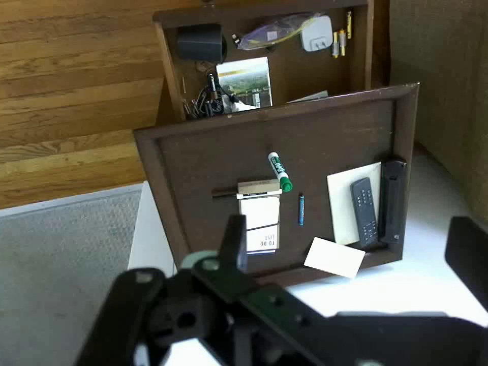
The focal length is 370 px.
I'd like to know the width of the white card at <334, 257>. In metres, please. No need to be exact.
Close to 0.07 m.
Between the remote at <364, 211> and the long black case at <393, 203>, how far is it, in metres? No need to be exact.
approx 0.06 m
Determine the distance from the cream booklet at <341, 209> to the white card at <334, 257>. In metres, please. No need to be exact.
~0.13 m
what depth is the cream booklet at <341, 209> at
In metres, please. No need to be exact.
It's 0.80 m away.
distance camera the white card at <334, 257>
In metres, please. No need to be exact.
Roughly 0.85 m from the viewpoint.
